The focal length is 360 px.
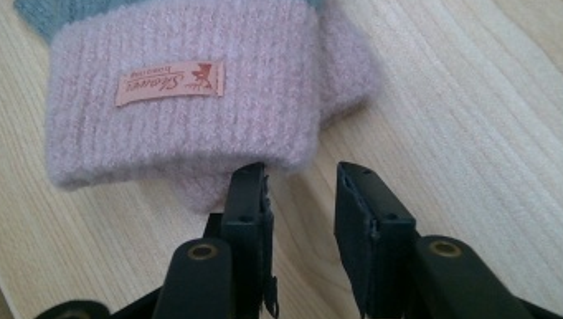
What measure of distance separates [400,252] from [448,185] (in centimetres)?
6.1

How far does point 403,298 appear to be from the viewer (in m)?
0.076

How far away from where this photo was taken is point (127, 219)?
0.427 feet

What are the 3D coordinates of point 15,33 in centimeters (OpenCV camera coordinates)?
(-10.8, -5.1, 14.2)

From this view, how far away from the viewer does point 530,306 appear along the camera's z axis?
0.216 ft

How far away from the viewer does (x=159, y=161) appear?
0.097 m

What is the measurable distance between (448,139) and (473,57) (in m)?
0.031

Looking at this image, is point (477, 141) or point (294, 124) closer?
point (294, 124)

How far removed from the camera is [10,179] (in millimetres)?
135

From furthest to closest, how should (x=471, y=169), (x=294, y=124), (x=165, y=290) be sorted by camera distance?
(x=471, y=169)
(x=294, y=124)
(x=165, y=290)

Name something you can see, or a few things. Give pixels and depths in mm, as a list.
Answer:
- pink cuff (177, 93): 98 mm

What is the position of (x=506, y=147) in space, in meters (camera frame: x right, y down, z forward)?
(0.077, -0.004, 0.124)

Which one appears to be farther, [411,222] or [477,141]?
[477,141]

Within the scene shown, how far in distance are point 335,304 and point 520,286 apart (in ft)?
0.201

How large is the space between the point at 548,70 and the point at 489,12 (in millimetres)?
28

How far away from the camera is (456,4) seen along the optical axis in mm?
131

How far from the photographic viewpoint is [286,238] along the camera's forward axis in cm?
12.5

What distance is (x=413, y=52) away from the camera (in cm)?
13.0
